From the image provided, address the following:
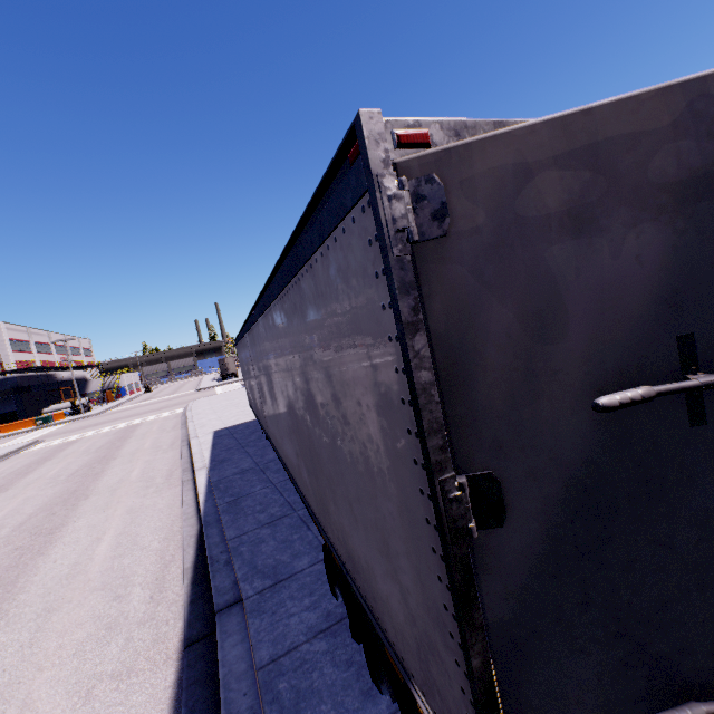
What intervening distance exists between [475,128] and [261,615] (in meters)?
5.10

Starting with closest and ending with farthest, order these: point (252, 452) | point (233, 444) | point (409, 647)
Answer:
point (409, 647) → point (252, 452) → point (233, 444)

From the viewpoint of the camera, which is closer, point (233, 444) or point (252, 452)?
point (252, 452)

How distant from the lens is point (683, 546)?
1.21 metres

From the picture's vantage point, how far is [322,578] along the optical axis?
4.64m

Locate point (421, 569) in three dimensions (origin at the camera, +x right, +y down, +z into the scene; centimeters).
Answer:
(28, 93, 156)

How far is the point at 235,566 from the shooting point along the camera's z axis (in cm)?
533

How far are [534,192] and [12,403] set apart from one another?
69.8 meters

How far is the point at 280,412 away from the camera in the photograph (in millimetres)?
5184

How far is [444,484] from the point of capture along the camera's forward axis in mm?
1229

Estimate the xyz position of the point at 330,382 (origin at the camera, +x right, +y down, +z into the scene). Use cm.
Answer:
(-17, 16, 225)

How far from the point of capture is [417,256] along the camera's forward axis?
4.03ft

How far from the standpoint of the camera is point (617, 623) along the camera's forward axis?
1.26 metres

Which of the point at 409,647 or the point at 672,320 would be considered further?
the point at 409,647

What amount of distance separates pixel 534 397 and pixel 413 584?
1.10m

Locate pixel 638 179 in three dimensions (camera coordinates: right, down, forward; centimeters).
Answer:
(88, -56, 112)

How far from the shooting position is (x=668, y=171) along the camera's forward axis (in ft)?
3.62

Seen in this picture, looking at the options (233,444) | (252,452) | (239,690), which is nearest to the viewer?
(239,690)

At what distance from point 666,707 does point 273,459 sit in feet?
31.7

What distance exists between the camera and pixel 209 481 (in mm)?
9344

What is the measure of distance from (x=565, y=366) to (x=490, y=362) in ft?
0.79

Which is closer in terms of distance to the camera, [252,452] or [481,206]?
[481,206]

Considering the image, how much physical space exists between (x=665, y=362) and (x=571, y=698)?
1263 mm
